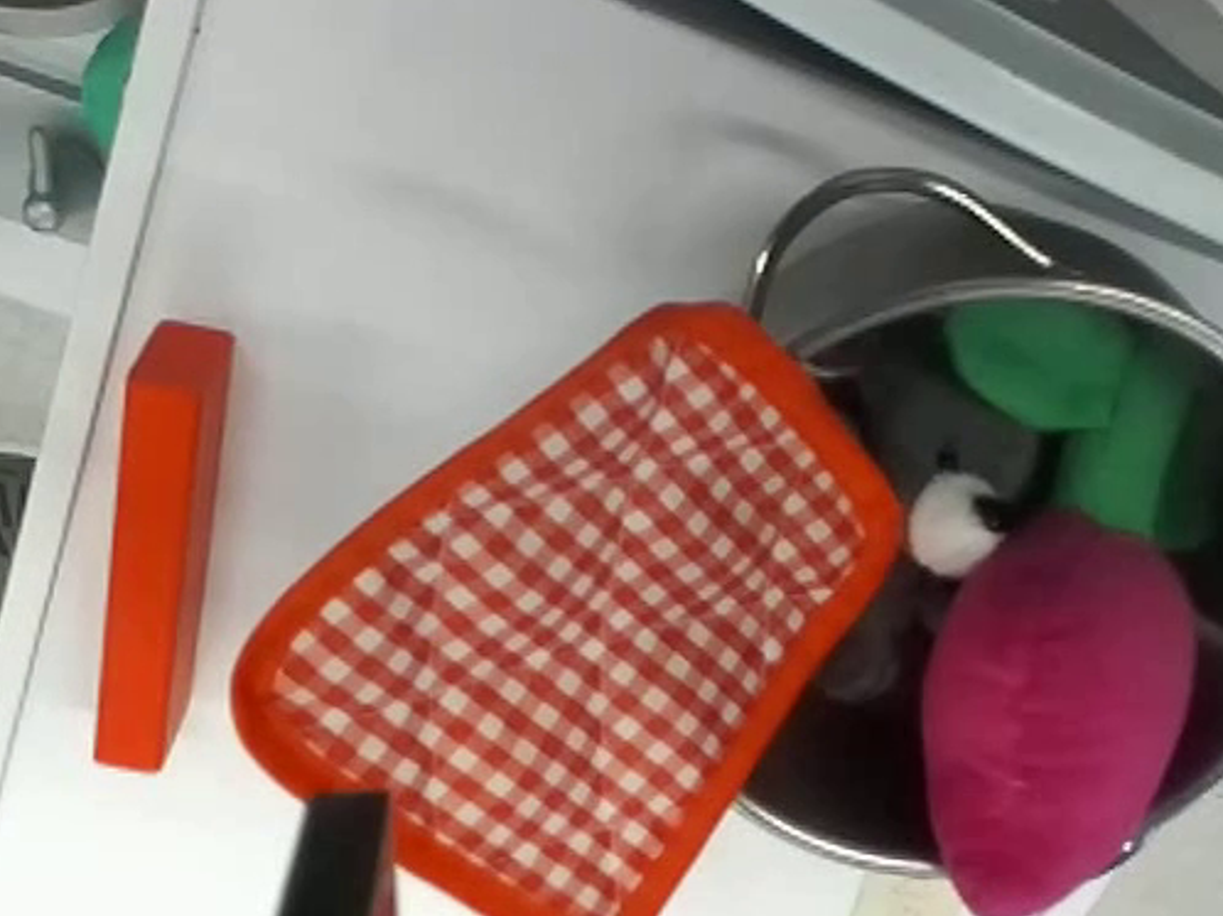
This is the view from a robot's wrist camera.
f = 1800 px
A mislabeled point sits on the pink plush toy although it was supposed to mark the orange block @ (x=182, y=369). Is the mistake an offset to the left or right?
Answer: right
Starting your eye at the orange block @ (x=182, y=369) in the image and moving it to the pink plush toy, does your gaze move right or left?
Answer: right
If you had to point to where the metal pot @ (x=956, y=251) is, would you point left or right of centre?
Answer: right
